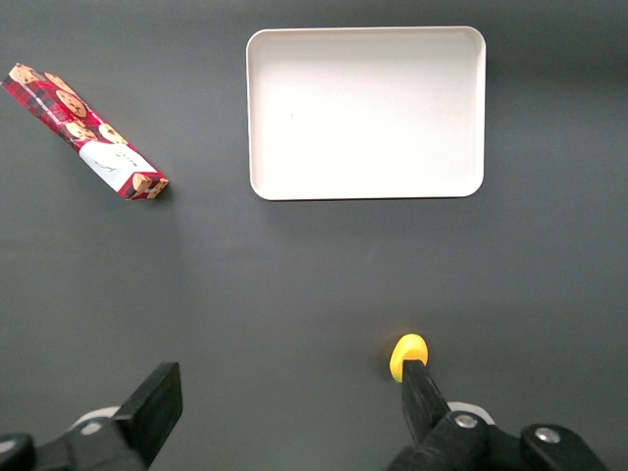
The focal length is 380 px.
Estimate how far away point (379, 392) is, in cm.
63.6
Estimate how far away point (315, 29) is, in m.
0.574
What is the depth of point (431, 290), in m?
0.617
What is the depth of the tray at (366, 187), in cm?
58.9
